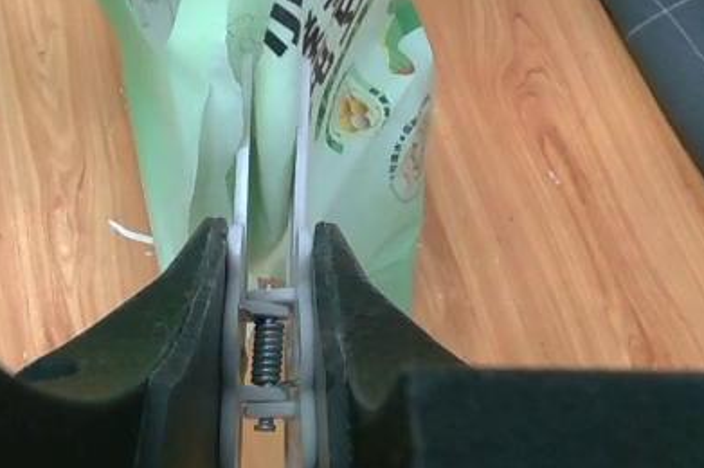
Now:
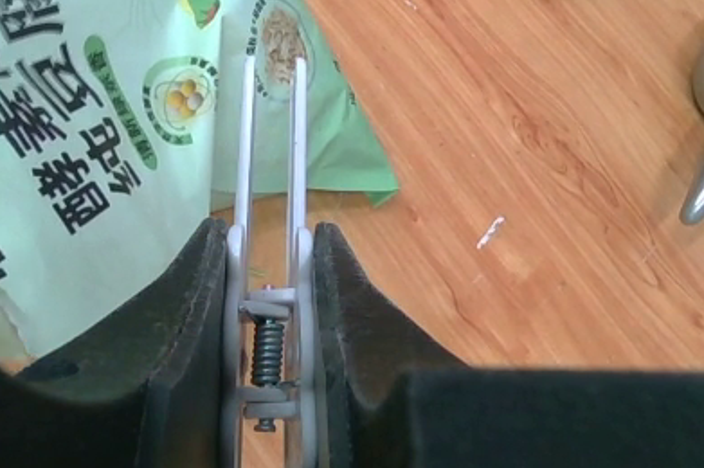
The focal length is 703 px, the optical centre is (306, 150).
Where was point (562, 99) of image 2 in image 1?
[692, 332]
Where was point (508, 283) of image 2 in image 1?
out of view
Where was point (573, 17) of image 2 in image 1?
out of view
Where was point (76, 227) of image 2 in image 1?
hidden
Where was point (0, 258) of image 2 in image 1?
hidden
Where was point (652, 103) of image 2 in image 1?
out of view
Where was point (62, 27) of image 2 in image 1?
moved
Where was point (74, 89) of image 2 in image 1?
moved
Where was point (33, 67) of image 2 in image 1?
moved
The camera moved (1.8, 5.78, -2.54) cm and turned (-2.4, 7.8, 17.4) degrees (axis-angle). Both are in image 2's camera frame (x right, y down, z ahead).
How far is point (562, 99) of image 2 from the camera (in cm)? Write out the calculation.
In image 1: (692, 332)
Lens distortion: small
With the camera's turn undone = (692, 332) rotated by (2.4, -7.8, -17.4) degrees = (604, 190)
Disparity in y = 190 - 99 = 91 px
Pixels from centre = 190 - 150 = 40 px
Depth = (focal length × move down - pixels from centre × move ahead) / disparity = (703 × 5.78 - 40 × (-2.54)) / 91 = (4063.34 - (-101.6)) / 91 = 4164.94 / 91 = 45.8 cm
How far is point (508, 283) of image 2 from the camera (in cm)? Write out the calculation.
In image 1: out of view, so can't triangulate
Depth by eye ≈ 39.6 cm
